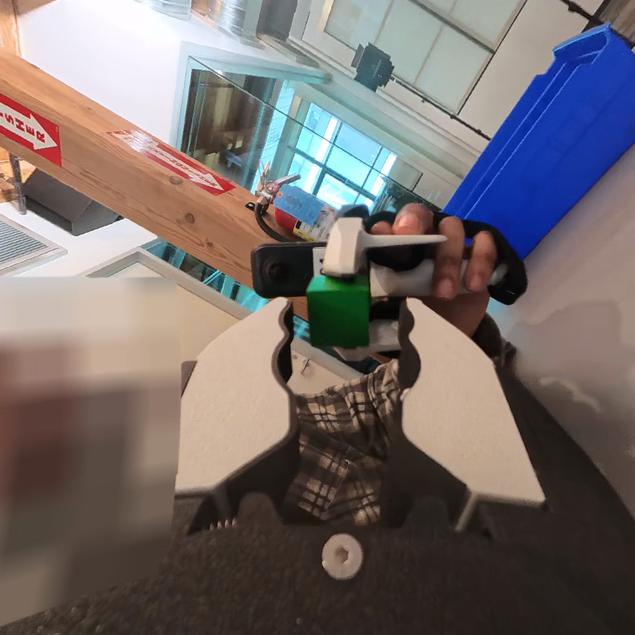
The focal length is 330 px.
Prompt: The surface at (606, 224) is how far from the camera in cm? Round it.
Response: approximately 31 centimeters

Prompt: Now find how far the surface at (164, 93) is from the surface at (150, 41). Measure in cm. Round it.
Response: approximately 25 centimeters

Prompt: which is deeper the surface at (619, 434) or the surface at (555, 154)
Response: the surface at (555, 154)

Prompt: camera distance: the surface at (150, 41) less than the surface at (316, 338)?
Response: no

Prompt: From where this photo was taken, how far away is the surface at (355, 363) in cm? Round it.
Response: approximately 255 centimeters

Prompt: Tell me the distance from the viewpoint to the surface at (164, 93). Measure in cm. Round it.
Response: approximately 215 centimeters

